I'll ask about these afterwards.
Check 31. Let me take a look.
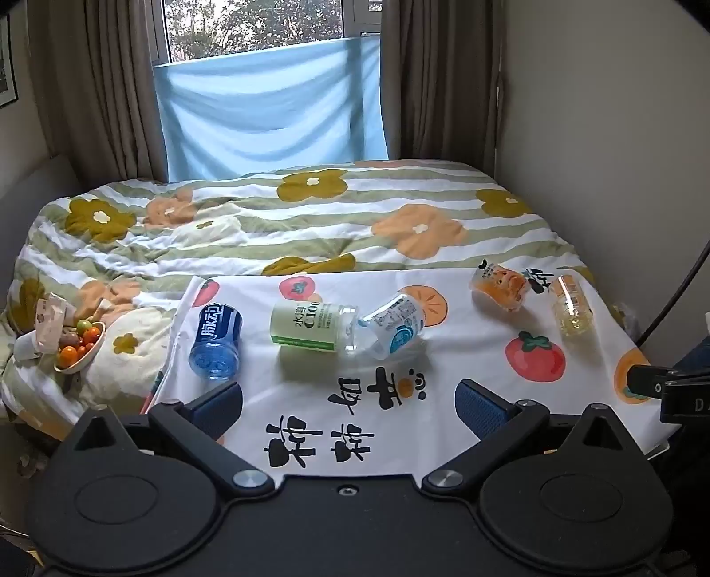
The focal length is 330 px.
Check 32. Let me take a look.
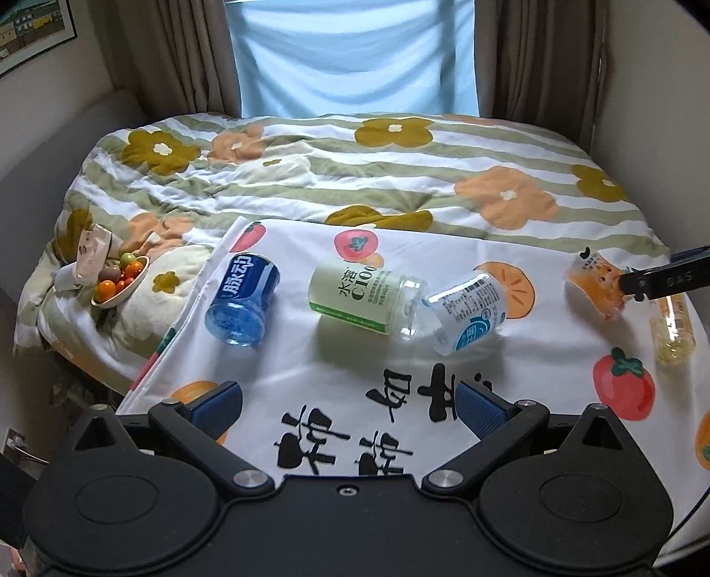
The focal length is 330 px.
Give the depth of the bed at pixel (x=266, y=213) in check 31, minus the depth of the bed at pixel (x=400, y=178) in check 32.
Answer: 219 millimetres
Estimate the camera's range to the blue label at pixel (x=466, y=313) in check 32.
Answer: about 277 millimetres
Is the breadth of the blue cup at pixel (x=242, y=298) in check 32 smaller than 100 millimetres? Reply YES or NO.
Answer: YES
